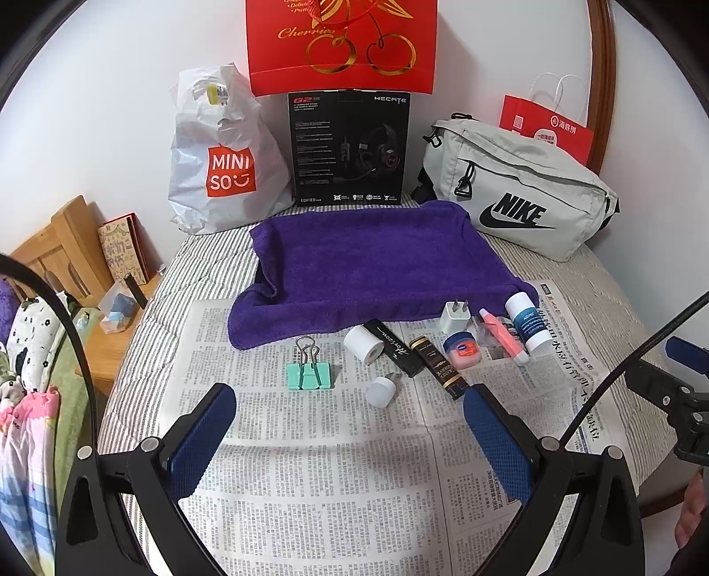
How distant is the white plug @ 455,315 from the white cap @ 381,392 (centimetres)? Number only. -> 12.2
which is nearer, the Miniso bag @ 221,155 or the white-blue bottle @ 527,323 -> white-blue bottle
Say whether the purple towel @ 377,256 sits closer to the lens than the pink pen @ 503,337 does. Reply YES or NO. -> NO
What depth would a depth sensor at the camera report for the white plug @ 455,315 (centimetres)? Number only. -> 28.7
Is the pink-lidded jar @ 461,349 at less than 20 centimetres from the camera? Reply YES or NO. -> NO
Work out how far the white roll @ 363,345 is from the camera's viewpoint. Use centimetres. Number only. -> 26.4
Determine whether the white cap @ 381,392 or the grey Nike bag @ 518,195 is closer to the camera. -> white cap
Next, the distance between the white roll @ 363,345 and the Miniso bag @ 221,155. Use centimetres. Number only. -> 36.5
